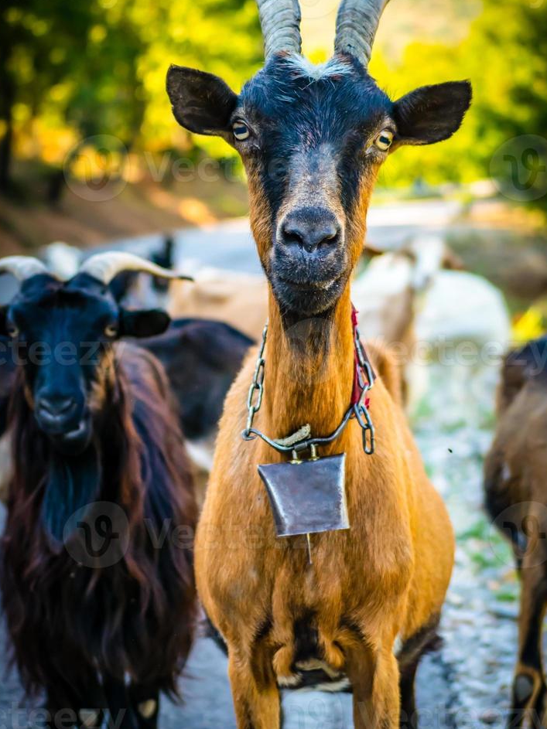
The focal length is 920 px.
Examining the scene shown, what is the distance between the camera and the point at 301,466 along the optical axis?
306 cm

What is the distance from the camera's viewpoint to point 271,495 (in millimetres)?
3067

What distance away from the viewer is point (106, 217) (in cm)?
3442

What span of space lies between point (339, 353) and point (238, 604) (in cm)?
96

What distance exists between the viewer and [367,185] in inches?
122

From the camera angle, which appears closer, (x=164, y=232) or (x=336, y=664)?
(x=336, y=664)

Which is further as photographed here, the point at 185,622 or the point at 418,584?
the point at 185,622

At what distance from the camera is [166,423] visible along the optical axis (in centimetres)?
530

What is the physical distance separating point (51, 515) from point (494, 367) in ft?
29.6

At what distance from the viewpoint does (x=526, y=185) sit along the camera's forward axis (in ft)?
60.0

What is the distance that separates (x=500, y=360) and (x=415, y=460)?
794 cm

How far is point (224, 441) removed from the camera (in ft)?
12.3

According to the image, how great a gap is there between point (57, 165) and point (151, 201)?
5.62 m

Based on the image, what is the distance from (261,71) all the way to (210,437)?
14.4 feet

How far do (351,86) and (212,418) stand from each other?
4.37m

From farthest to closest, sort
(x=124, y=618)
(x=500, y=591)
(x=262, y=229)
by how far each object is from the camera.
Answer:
1. (x=500, y=591)
2. (x=124, y=618)
3. (x=262, y=229)

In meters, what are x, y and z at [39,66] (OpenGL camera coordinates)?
(-6.77, 8.65, -26.65)

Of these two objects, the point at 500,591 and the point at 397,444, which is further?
the point at 500,591

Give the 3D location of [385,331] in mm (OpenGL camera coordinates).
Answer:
(1364, 405, -11196)

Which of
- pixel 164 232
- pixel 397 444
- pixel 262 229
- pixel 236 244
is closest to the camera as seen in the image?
pixel 262 229

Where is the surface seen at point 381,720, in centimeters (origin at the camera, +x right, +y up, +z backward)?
(38, -126, -326)

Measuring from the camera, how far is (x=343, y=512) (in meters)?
3.08

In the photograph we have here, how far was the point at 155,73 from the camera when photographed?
101 ft
